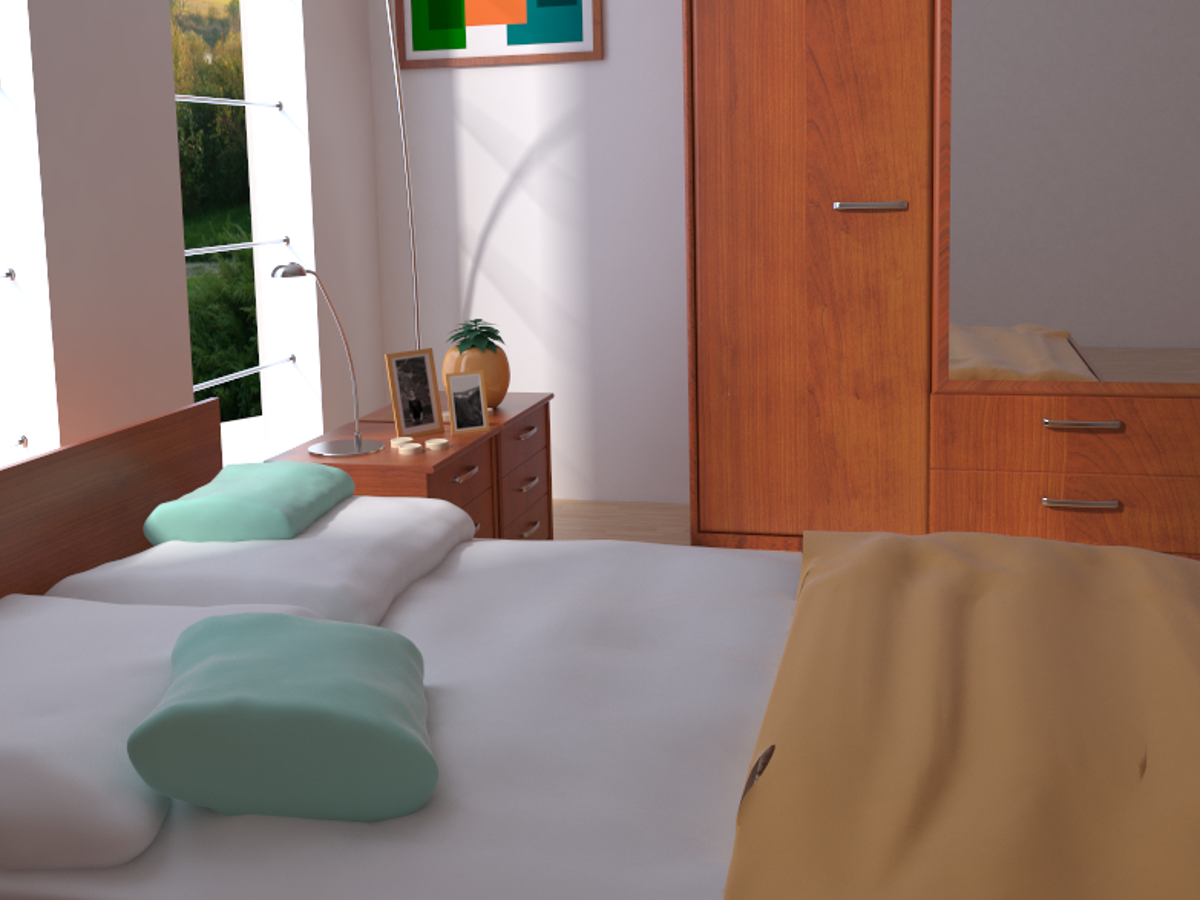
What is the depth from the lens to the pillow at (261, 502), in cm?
248.3
